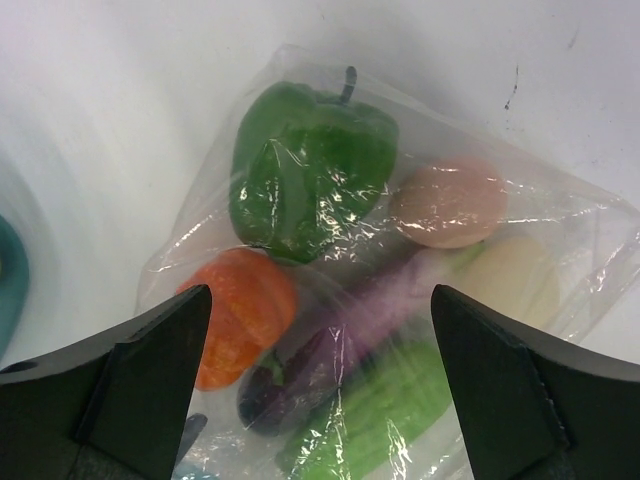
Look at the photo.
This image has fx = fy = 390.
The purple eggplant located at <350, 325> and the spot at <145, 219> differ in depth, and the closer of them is the purple eggplant located at <350, 325>.
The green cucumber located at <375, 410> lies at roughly 20.5 cm from the camera.
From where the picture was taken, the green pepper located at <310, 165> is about 16.7 cm away.
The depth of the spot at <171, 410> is 11.3 cm.
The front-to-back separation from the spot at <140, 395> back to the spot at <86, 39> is 15.9 cm.
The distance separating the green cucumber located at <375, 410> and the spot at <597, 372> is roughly 15.3 cm.
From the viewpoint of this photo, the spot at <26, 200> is 27.9 cm away.
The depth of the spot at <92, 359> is 7.8 cm.
